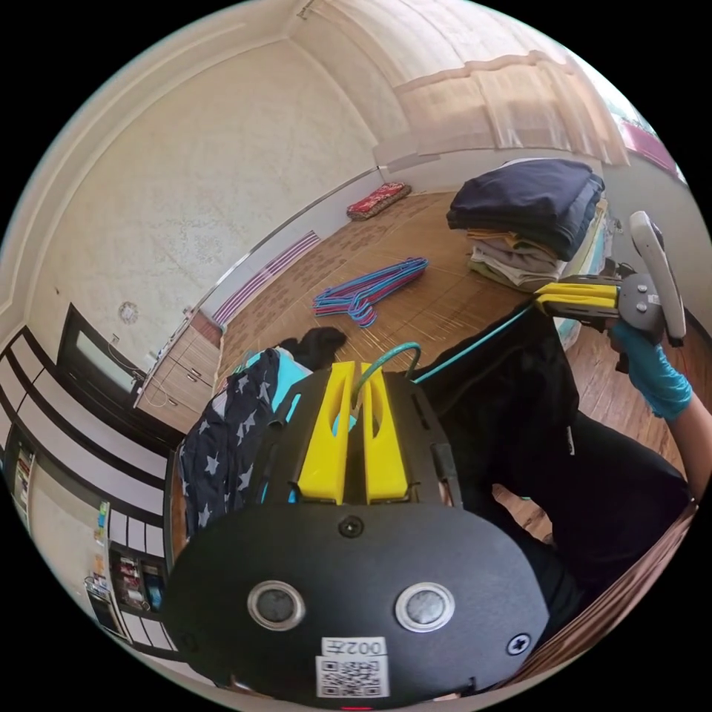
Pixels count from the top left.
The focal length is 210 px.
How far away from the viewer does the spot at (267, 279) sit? around 220.4 cm
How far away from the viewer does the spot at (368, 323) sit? around 79.2 cm
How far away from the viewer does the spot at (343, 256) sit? around 152.0 cm
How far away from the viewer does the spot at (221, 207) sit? around 158.3 cm
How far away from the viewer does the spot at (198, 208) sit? around 145.9 cm
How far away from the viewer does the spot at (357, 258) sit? around 132.6 cm
